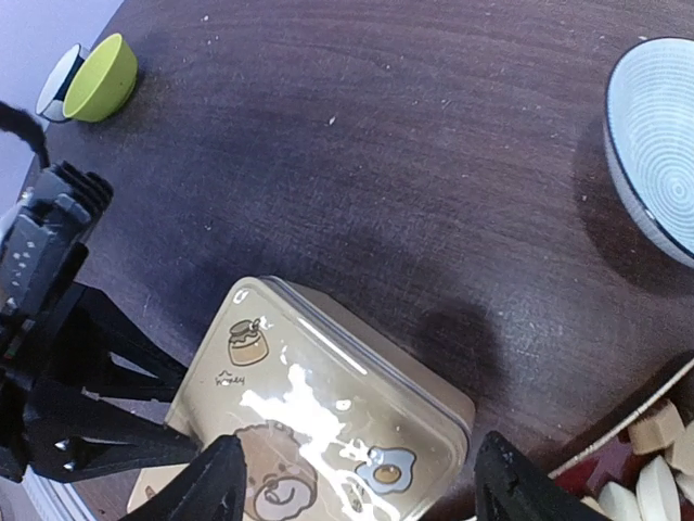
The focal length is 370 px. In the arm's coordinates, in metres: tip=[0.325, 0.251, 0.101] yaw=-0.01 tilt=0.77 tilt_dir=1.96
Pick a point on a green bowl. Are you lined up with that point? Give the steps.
Green bowl: pixel (102, 86)
Where the gripper would land if lowered straight down: (387, 436)
Gap right in the picture ~ -0.288 m
Gap up in the picture ~ 0.285 m
Picture right, in the arm's axes = (cos(yaw), sin(yaw)) = (cos(-0.01), sin(-0.01)) = (1.000, -0.010)
Picture up, in the arm's axes = (-sin(yaw), cos(yaw)) = (0.010, 1.000)
Move = gap right * picture right + gap up * picture up = -0.288 * (1.000, -0.010) + 0.285 * (0.010, 1.000) = (-0.285, 0.288) m
New position = tip + move = (0.325, 0.251) + (-0.285, 0.288) = (0.040, 0.539) m
Length of the move = sqrt((-0.285)**2 + 0.288**2) = 0.405 m
Lined up (within 0.02 m)? 0.405 >= 0.02, so no
